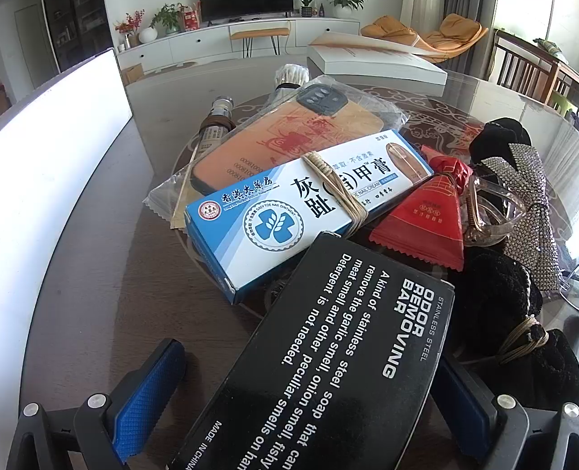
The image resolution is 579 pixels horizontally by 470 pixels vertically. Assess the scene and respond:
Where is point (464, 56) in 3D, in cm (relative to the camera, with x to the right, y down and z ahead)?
(149.9, -163.1, 169.8)

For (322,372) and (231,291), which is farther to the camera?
(231,291)

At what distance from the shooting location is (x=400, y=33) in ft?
4.508

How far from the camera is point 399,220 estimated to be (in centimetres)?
12.3

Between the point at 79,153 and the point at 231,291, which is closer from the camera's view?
the point at 231,291

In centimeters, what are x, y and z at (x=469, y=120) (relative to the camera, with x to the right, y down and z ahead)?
(21.1, -14.2, 26.0)

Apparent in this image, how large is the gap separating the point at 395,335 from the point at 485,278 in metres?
0.055

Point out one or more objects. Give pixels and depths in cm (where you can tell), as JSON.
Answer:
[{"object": "blue ointment carton", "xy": [262, 221], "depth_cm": 10.8}, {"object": "white panel", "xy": [27, 203]}, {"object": "red sachet", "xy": [429, 221], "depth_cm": 11.9}, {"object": "bag", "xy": [289, 135], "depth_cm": 16.9}]

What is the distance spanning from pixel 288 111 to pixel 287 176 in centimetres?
8.9

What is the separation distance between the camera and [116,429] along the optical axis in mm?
50

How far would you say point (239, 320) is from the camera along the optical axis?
0.388ft

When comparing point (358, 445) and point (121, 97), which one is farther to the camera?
point (121, 97)

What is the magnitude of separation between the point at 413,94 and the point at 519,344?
1.069 feet

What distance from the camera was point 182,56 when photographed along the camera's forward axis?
7.046 feet

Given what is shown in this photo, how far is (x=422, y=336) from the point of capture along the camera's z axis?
0.253 feet

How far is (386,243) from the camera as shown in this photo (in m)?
0.117

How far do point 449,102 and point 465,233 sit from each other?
0.897 feet

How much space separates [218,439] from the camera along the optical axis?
60mm
